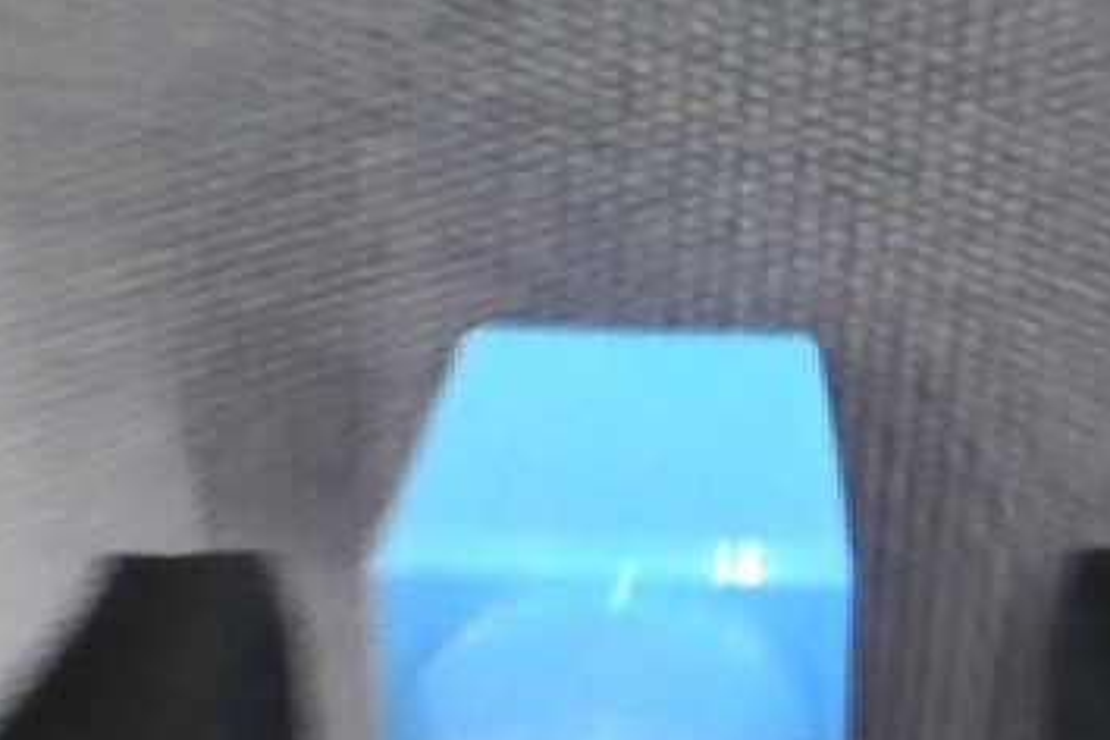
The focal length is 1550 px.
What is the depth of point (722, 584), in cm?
9.7
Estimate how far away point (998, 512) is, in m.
0.132
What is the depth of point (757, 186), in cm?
12.5
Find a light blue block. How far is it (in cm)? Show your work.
Pixel: (616, 534)
Edges: (381, 683), (844, 702)
Size in the image = √((844 - 381)² + (702 - 683)²) = 463 px
Real size ≈ 3.0 cm
Distance from the camera = focal length × real size / size in the image = 1550 × 3.0 / 463 = 10.0 cm
